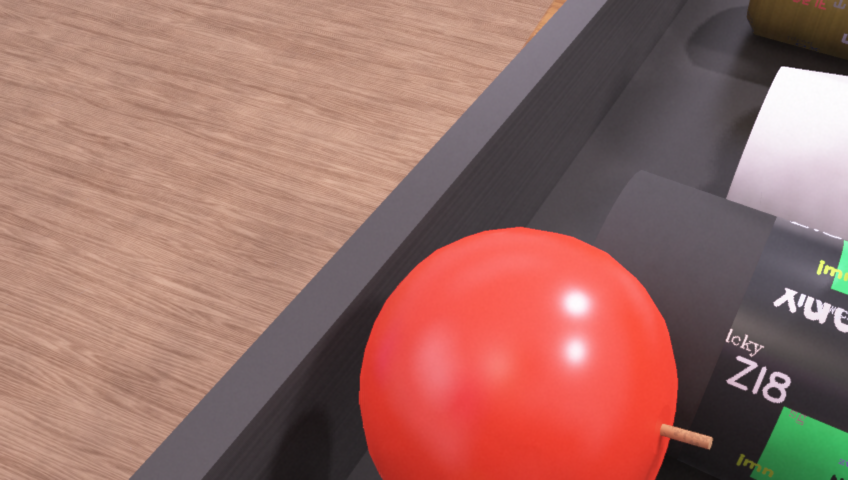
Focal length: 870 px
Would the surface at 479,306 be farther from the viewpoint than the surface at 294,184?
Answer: no
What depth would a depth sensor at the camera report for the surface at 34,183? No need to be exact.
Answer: 57 in
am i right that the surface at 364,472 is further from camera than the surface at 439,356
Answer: yes
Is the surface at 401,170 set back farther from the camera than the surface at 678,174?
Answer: yes
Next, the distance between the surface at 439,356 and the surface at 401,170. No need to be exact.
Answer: 52 in
